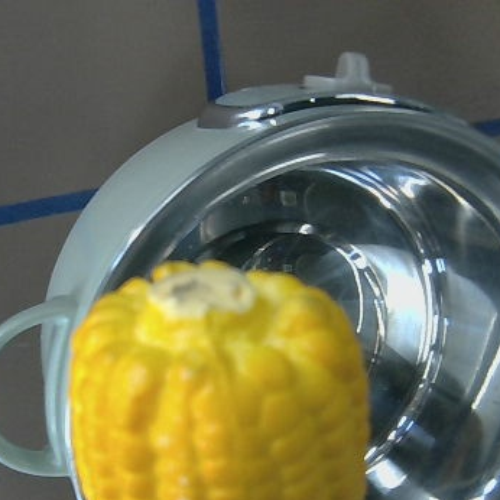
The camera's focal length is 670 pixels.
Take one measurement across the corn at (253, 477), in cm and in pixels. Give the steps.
Real size ≈ 5.1 cm
Endpoints: (80, 477), (363, 477)
Size in pixels = 363 - 80 = 283 px
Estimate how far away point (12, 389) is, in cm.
39.0
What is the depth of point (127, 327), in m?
0.11
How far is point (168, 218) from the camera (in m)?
0.24
